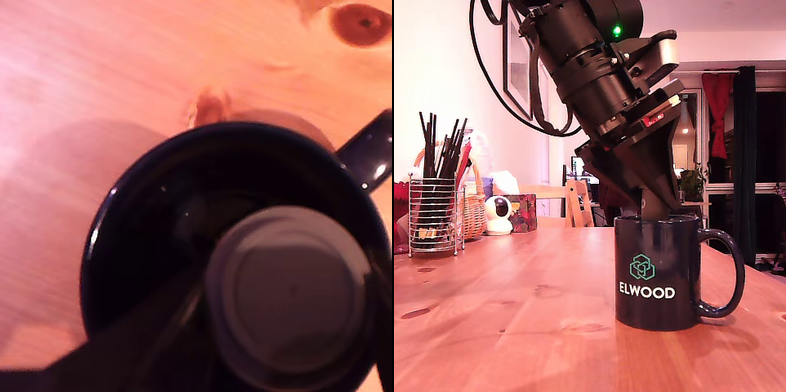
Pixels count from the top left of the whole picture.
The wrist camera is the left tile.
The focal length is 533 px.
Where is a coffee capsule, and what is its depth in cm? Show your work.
Location: (288, 302)
Edges: (209, 310), (368, 290)
Apparent size = sqrt((368 - 209)**2 + (310 - 290)**2) = 160 px
Real size ~ 3.2 cm
Depth = focal length * real size / apparent size = 533 * 3.2 / 160 = 10.7 cm
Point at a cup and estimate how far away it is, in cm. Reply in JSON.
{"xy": [123, 200], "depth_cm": 14.2}
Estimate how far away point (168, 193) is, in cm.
16.0
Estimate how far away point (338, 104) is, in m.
0.25
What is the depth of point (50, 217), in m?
0.23
